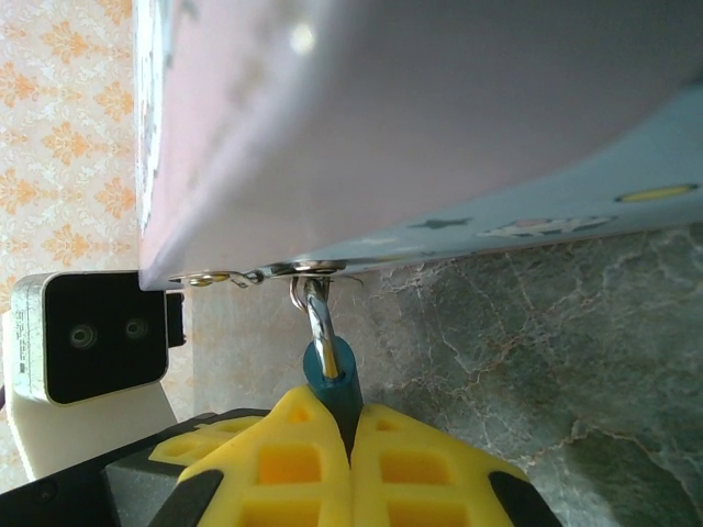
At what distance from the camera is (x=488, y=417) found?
4.12 inches

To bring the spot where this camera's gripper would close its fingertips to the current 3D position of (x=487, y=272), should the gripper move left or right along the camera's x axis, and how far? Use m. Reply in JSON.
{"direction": "right", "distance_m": 0.032}

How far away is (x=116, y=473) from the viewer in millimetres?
111

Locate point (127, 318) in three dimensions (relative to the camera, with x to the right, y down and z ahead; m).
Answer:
(-0.082, 0.021, 0.153)

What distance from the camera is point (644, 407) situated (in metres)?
0.072

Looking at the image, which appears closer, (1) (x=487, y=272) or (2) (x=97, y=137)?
(1) (x=487, y=272)

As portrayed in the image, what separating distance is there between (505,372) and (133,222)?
652mm

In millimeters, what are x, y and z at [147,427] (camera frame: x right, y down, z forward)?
(-77, 62, 158)

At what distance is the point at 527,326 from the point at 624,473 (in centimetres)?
3.1

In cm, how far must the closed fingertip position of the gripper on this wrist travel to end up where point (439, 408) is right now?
3.7

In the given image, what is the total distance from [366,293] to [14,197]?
0.624 meters

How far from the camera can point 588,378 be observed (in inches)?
3.21

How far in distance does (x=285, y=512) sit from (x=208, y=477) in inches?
0.49

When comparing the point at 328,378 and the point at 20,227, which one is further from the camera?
the point at 20,227

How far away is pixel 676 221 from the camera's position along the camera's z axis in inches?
2.59

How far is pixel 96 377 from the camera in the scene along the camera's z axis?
14.2 cm

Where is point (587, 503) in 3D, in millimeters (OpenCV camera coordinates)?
(44, 47, 82)

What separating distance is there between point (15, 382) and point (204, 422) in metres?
0.061

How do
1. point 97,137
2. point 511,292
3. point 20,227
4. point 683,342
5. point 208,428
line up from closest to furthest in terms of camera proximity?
1. point 683,342
2. point 511,292
3. point 208,428
4. point 20,227
5. point 97,137

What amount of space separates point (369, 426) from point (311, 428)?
1.0 centimetres

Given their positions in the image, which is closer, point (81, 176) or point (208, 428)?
point (208, 428)

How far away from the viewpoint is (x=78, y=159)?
1.973 ft

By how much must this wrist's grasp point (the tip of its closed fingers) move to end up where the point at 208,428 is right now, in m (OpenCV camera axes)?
(-0.049, 0.020, 0.047)

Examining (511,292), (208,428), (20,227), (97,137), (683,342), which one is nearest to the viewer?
(683,342)

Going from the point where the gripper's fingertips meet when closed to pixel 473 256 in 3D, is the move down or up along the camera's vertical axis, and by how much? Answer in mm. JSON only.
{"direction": "up", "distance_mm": 36}

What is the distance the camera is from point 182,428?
0.484ft

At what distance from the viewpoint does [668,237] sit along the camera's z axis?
0.226ft
